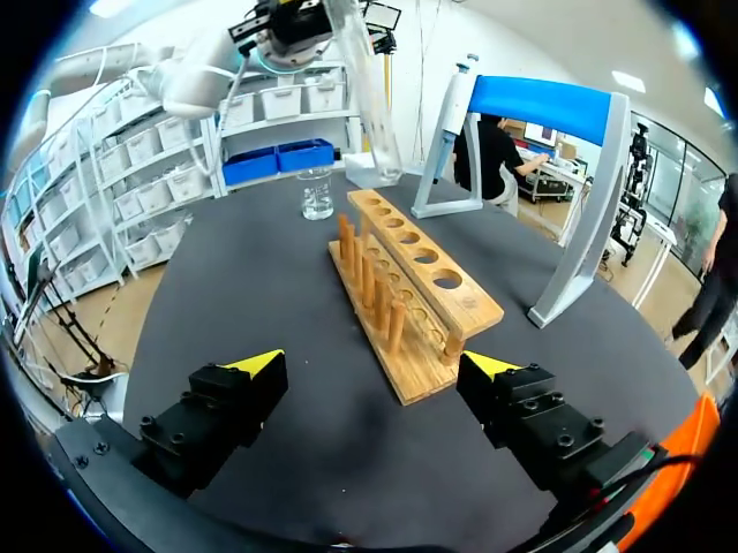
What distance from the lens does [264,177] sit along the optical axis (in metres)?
1.569

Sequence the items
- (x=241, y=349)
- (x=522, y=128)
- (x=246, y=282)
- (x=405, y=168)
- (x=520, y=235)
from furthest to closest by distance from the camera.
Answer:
(x=522, y=128), (x=405, y=168), (x=520, y=235), (x=246, y=282), (x=241, y=349)

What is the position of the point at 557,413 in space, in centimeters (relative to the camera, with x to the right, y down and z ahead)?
(5.5, 4.3, 4.7)

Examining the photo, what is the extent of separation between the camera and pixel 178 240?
1533 mm

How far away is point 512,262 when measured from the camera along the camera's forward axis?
0.321 m

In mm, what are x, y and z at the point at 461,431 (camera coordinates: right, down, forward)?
(67, 125, 147)

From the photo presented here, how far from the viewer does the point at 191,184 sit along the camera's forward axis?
1.306 metres

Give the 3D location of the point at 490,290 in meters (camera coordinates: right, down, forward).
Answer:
(0.143, 0.027, 0.274)

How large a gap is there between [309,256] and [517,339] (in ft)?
0.940

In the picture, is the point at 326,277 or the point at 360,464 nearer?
the point at 360,464

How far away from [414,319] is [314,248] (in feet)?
0.654

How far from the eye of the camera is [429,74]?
6.387 feet

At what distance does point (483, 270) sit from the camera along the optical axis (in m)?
0.307

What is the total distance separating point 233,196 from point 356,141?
183.0 centimetres

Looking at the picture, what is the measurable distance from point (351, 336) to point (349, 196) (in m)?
0.171

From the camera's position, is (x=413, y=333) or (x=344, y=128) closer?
(x=413, y=333)

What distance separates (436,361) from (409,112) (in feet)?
8.635

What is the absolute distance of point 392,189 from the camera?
0.558 metres

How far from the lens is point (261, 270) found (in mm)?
315

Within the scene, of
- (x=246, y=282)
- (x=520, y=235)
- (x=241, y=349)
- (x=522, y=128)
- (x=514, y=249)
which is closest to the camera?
(x=241, y=349)

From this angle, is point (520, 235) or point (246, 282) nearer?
point (246, 282)

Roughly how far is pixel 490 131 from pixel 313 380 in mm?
1644

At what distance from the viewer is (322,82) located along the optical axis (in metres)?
1.291
